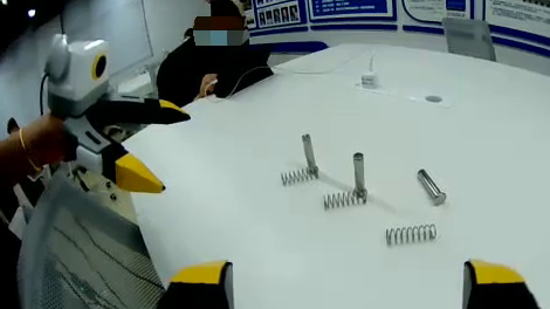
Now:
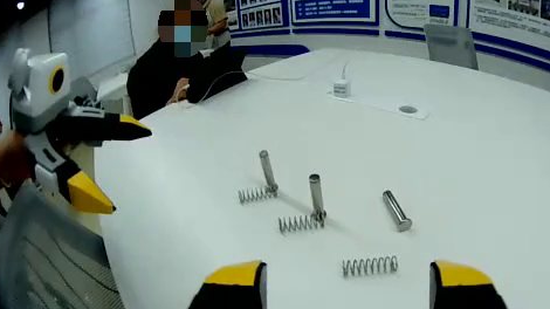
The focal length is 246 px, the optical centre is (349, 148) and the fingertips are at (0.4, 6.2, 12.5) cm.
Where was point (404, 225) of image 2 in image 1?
[439, 199]
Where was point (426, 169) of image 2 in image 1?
[455, 151]
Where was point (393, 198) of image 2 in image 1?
[427, 175]
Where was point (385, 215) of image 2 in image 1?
[421, 191]
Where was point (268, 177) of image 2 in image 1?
[309, 159]
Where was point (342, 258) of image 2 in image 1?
[385, 227]
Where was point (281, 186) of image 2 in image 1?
[321, 168]
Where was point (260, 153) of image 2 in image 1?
[303, 137]
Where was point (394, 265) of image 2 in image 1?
[433, 233]
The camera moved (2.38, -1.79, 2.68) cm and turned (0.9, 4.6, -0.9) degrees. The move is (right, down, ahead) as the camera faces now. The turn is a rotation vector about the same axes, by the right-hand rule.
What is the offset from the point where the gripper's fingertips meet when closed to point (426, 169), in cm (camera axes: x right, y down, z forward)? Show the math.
Same point in image 1: (455, 151)
Lens distortion: small
With the camera's turn undone = (455, 151) rotated by (-0.9, -4.6, 0.9) degrees = (432, 156)
Disparity in y = 156 − 169 = -13 px
Pixels from centre = 156 − 148 = 8 px
Depth = (focal length × move down − pixels from centre × move ahead) / disparity = (246 × (-1.79) − 8 × 2.68) / (-13) = (-440.34 − 21.44) / (-13) = -461.78 / (-13) = 35.5 cm
Right of the camera ≈ 11.5 cm
Down from the camera ≈ 3.0 cm
Offset = (right, down, depth) − fingertips = (11.5, 3.0, 35.5) − (0.4, 6.2, 12.5) = (11.1, -3.2, 23.0) cm
If I closed now, would that point be between the fingertips? no
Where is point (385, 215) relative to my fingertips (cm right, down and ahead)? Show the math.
Same point in image 1: (421, 191)
Lens distortion: small
With the camera's turn undone = (421, 191) rotated by (-0.9, -4.6, 0.9) degrees = (399, 195)
Disparity in y = 195 − 215 = -20 px
Pixels from centre = 195 − 148 = 47 px
Depth = (focal length × move down − pixels from centre × move ahead) / disparity = (246 × (-1.79) − 47 × 2.68) / (-20) = (-440.34 − 125.96) / (-20) = -566.3 / (-20) = 28.3 cm
Right of the camera ≈ 4.3 cm
Down from the camera ≈ 8.0 cm
Offset = (right, down, depth) − fingertips = (4.3, 8.0, 28.3) − (0.4, 6.2, 12.5) = (3.9, 1.8, 15.8) cm
If I closed now, would that point be between the fingertips? no
